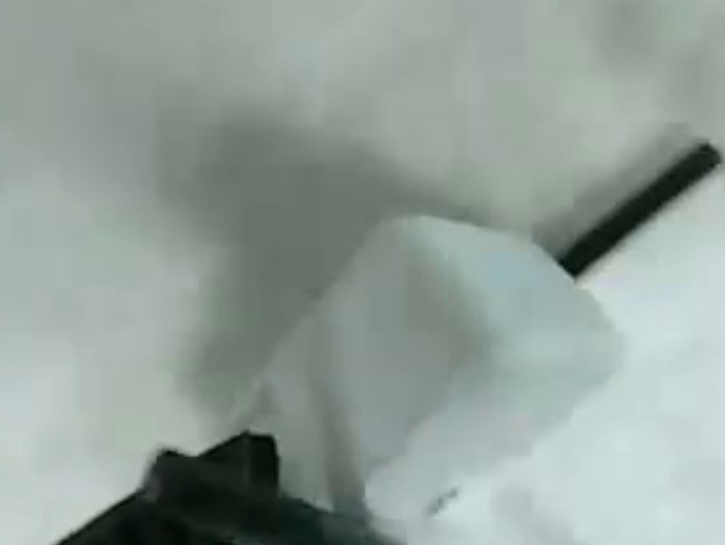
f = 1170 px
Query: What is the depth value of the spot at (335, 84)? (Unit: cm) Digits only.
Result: 13.6
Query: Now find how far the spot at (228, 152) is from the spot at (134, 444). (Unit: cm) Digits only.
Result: 4.1
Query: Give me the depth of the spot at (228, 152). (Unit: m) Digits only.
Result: 0.138
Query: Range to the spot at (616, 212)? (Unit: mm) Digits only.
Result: 144
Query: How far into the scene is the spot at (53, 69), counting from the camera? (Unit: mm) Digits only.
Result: 133
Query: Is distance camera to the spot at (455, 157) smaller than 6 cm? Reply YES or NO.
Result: NO
